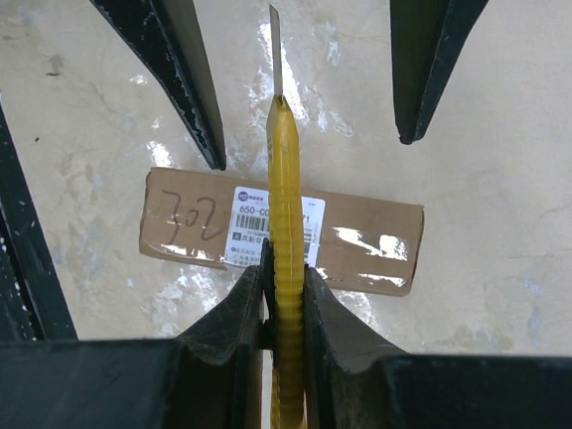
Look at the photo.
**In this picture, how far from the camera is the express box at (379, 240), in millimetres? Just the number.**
319

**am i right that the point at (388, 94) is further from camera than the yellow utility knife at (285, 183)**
yes

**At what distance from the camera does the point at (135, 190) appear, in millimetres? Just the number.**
401

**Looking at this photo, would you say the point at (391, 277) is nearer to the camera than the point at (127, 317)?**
yes

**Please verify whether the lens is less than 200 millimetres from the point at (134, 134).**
no

